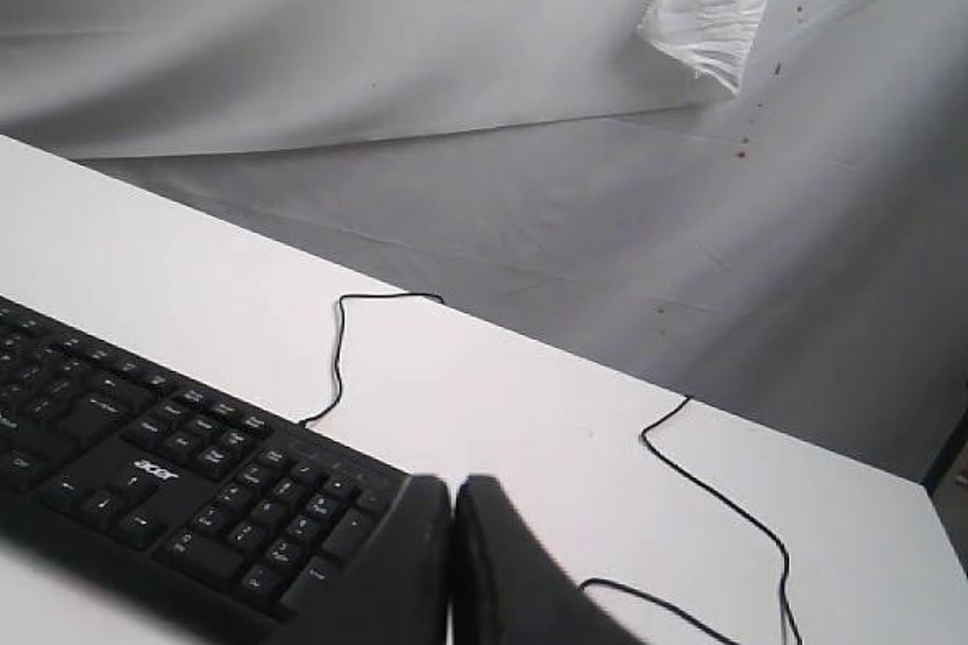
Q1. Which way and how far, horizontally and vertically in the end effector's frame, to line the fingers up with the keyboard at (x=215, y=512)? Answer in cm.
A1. 10.4 cm left; 12.9 cm down

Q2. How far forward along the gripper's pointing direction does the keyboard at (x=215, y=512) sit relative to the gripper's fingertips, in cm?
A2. About 22.7 cm

